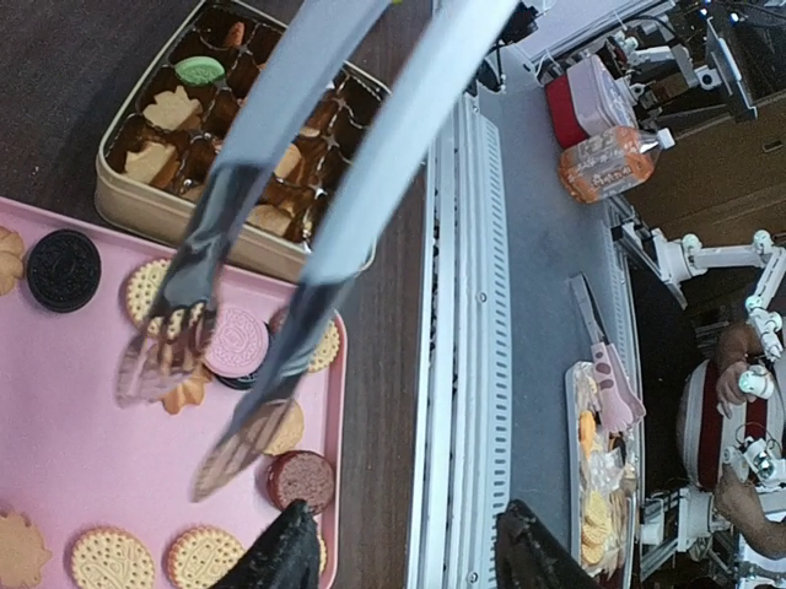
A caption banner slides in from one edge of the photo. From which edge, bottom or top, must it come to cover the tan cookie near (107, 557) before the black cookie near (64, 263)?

bottom

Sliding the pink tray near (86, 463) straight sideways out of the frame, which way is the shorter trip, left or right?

left

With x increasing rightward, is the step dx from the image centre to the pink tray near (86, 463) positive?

no

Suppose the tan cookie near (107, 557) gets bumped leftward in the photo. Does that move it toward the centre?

no

